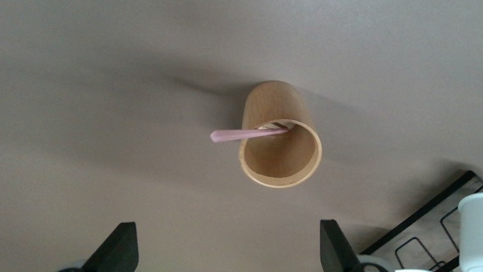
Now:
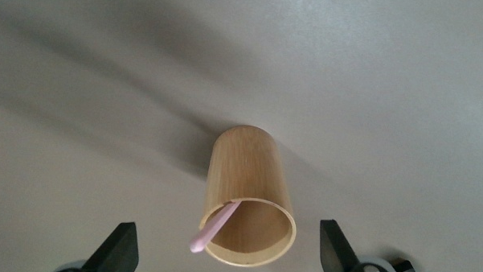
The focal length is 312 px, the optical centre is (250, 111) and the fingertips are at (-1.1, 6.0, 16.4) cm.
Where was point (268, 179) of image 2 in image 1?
[285, 107]
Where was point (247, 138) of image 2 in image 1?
[268, 88]
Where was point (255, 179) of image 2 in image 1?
[274, 109]
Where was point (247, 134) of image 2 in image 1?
[268, 85]
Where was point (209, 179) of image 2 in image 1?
[241, 126]
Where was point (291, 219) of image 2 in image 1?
[312, 132]
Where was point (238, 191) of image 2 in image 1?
[260, 119]
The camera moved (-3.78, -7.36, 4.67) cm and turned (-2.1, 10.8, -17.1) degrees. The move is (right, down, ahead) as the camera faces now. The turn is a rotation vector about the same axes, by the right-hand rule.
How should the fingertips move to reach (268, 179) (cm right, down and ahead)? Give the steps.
Match in image 1: (285, 107)
Lens distortion: small
With the camera's turn undone = (285, 107) rotated by (2.1, -10.8, 17.1) degrees = (228, 97)
Parallax in y = 97 − 179 = -82 px
Pixels from centre = 97 − 111 = -14 px
Depth = (focal length × move down − pixels from centre × move ahead) / parallax = (312 × (-7.36) − (-14) × 4.67) / (-82) = (-2296.32 − (-65.38)) / (-82) = -2230.94 / (-82) = 27.2 cm
Right of the camera = (x − centre x) × depth / focal length = (268 − 250) × 27.2 / 312 = 1.6 cm
Down from the camera = (y − centre y) × depth / focal length = (179 − 111) × 27.2 / 312 = 5.9 cm
Offset = (right, down, depth) − fingertips = (1.6, 5.9, 27.2) − (-1.1, 6.0, 16.4) = (2.7, -0.1, 10.8) cm
If I closed now, would that point be between the fingertips? no
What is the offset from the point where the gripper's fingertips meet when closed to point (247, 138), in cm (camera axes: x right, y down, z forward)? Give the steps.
Match in image 1: (268, 88)
Lens distortion: small
With the camera's turn undone = (268, 88) rotated by (2.1, -10.8, 17.1) degrees = (218, 74)
Parallax in y = 74 − 138 = -64 px
Pixels from centre = 74 − 111 = -37 px
Depth = (focal length × move down − pixels from centre × move ahead) / parallax = (312 × (-7.36) − (-37) × 4.67) / (-64) = (-2296.32 − (-172.79)) / (-64) = -2123.53 / (-64) = 33.2 cm
Right of the camera = (x − centre x) × depth / focal length = (247 − 250) × 33.2 / 312 = -0.3 cm
Down from the camera = (y − centre y) × depth / focal length = (138 − 111) × 33.2 / 312 = 2.9 cm
Offset = (right, down, depth) − fingertips = (-0.3, 2.9, 33.2) − (-1.1, 6.0, 16.4) = (0.8, -3.1, 16.8) cm
If I closed now, would that point be between the fingertips? no
